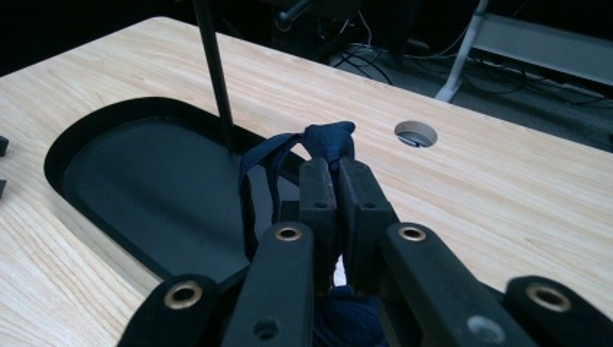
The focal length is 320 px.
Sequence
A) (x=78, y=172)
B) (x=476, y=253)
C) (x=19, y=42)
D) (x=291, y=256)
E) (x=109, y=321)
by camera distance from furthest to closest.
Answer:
(x=19, y=42) > (x=78, y=172) > (x=476, y=253) > (x=109, y=321) > (x=291, y=256)

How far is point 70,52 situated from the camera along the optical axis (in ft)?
1.650

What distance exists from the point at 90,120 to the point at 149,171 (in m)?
0.097

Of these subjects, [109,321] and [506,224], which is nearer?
[109,321]

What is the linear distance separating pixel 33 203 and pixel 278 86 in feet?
0.988

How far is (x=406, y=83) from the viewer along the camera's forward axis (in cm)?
158.0

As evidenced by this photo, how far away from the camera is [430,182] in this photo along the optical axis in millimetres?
316

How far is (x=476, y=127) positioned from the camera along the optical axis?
0.375 meters

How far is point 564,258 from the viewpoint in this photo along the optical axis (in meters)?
0.261

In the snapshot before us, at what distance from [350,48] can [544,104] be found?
39.68 inches

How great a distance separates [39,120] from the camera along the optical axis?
0.385 meters

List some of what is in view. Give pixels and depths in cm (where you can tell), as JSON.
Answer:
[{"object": "dark blue fabric strap", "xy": [328, 139]}, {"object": "thin black post", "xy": [217, 80], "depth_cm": 27.4}]

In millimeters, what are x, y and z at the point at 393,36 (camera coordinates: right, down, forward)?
(439, -681, 1564)

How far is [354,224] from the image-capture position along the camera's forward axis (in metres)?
0.078

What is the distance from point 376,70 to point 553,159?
1.422 metres

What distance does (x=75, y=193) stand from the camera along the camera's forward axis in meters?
0.302

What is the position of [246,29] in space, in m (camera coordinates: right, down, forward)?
(-0.286, -0.690, 1.505)

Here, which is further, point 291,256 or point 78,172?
point 78,172
